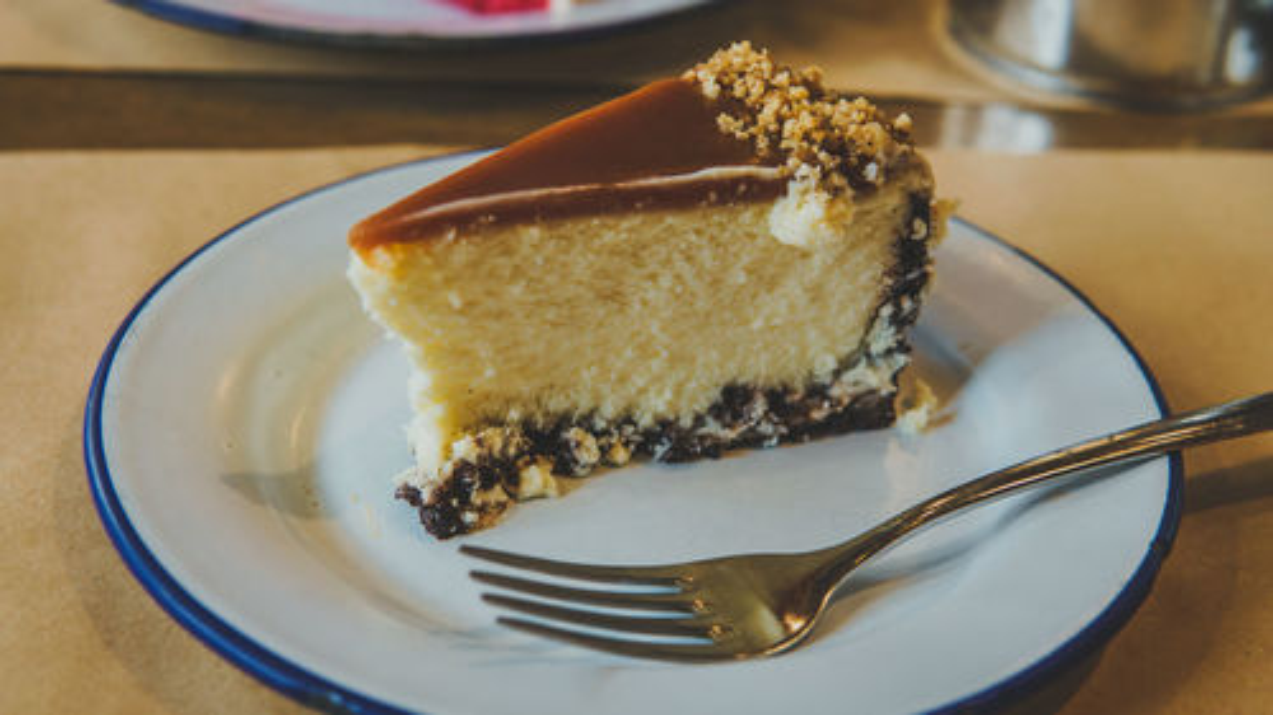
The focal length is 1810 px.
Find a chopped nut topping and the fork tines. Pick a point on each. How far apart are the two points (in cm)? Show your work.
Chopped nut topping: at (803, 120), depth ≈ 36.4 cm
Fork tines: at (604, 609), depth ≈ 32.2 cm
Offset across the image ≈ 10.0 cm
Depth offset = 36.4 - 32.2 = 4.2 cm
Straight-line distance = √(offset across the image² + depth offset²) = √(10.0² + 4.2²) = 10.8 cm
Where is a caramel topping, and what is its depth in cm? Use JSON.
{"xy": [574, 161], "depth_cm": 35.5}
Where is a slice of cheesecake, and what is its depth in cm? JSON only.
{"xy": [650, 283], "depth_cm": 36.8}
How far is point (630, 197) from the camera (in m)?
0.353
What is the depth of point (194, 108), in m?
0.482
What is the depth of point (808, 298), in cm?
38.0
